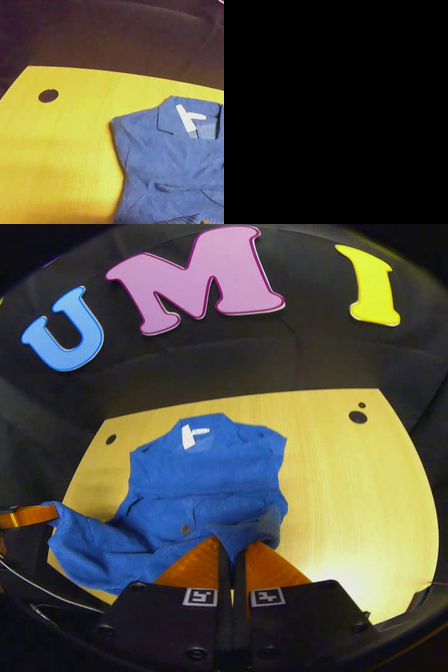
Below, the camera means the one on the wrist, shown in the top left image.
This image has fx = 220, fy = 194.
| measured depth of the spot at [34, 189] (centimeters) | 36.4 |
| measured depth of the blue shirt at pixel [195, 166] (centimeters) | 37.9 |
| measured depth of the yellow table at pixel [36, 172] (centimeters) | 39.2 |
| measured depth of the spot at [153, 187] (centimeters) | 35.1 |
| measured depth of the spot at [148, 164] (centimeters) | 38.4 |
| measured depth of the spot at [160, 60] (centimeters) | 51.0 |
